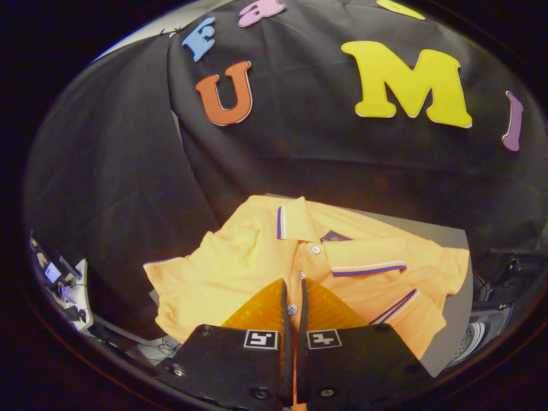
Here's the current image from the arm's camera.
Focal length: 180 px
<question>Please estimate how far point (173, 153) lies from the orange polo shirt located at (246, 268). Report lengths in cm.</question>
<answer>87.4</answer>
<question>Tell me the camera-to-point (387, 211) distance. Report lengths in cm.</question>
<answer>59.0</answer>
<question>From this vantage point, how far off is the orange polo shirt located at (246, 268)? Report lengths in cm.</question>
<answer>19.4</answer>
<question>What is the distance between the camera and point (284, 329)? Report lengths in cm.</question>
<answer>7.5</answer>
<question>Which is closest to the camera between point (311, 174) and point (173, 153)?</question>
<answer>point (311, 174)</answer>
